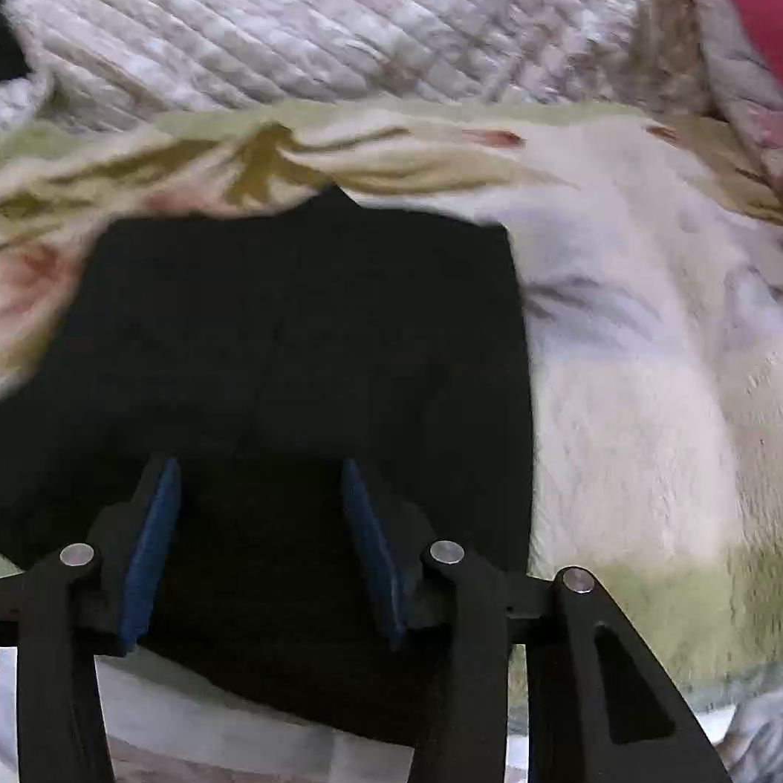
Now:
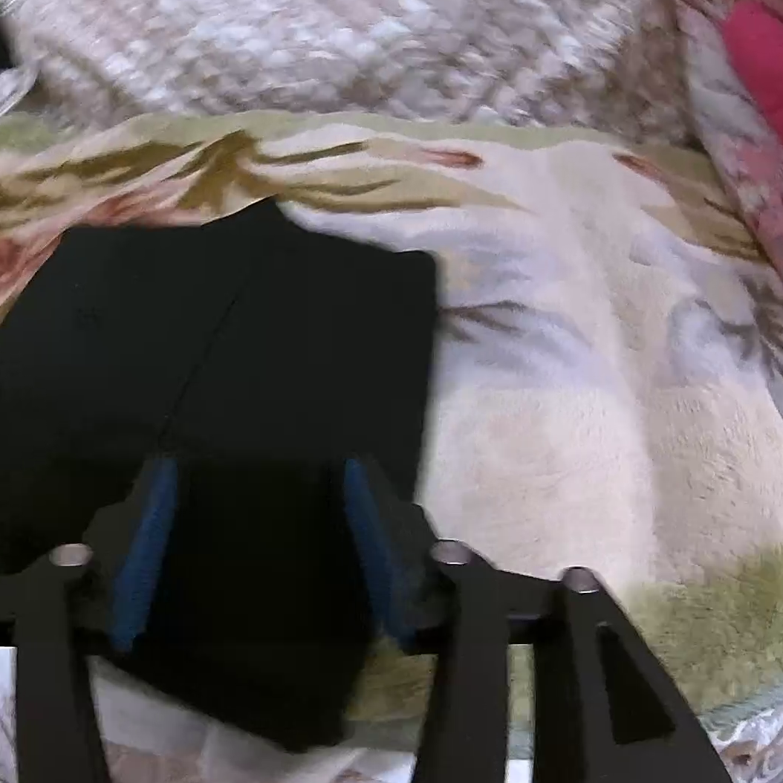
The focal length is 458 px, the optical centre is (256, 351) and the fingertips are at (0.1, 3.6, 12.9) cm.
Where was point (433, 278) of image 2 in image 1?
[506, 258]
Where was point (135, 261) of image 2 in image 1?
[184, 250]
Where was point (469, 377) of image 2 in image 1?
[554, 353]
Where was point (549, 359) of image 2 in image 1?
[623, 330]
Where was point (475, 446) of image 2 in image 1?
[571, 418]
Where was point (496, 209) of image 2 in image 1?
[546, 186]
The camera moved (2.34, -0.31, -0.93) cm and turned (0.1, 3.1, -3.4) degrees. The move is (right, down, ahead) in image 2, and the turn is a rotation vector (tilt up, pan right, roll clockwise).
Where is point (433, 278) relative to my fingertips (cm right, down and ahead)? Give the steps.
Match in image 1: (506, 258)
Lens distortion: too large to triangulate
Depth ≈ 19.4 cm
Right of the camera ≈ 8.0 cm
Down from the camera ≈ -3.3 cm
Offset = (right, down, depth) − fingertips = (8.0, -3.3, 19.4) − (0.1, 3.6, 12.9) = (7.9, -6.9, 6.5) cm
Between the fingers? no
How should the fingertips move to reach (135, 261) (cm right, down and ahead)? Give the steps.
Match in image 1: (184, 250)
Lens distortion: too large to triangulate
Depth ≈ 21.3 cm
Right of the camera ≈ -5.9 cm
Down from the camera ≈ -4.4 cm
Offset = (right, down, depth) − fingertips = (-5.9, -4.4, 21.3) − (0.1, 3.6, 12.9) = (-6.0, -8.0, 8.4) cm
Between the fingers? no
